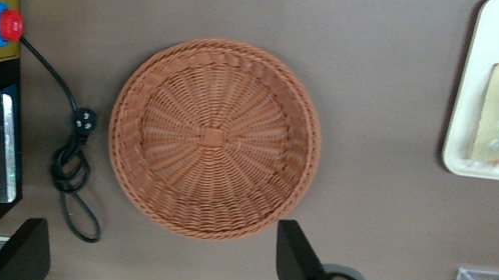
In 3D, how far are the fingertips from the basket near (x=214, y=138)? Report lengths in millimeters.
415 mm
